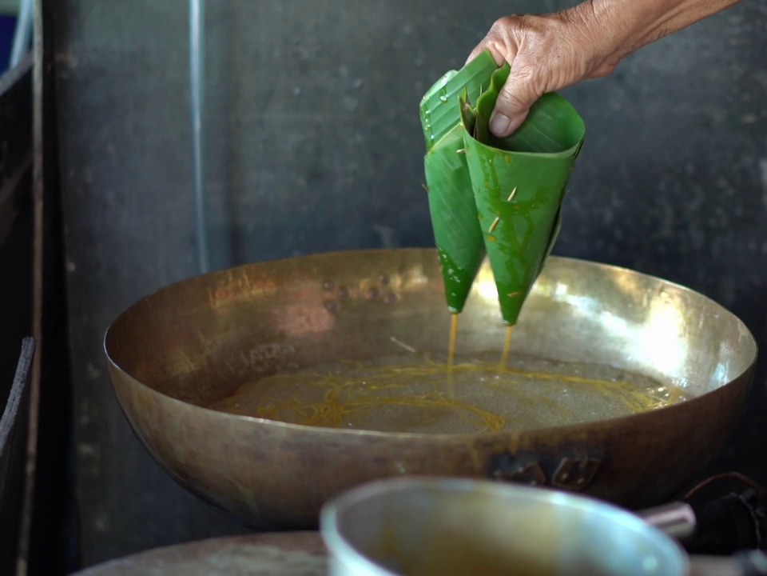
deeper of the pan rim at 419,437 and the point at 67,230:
point at 67,230
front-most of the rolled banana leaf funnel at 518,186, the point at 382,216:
rolled banana leaf funnel at 518,186
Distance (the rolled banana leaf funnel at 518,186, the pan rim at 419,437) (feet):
0.8
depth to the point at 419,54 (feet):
5.0
